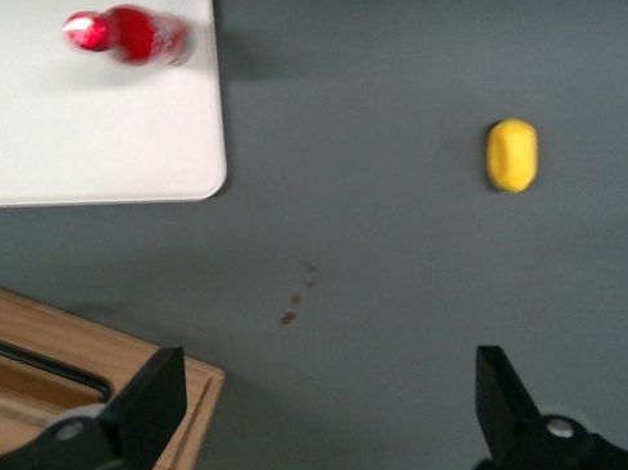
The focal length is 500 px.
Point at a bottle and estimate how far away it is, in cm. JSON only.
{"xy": [137, 35], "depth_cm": 40.1}
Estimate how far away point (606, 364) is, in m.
0.659
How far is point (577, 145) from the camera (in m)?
0.579
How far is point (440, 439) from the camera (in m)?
0.675
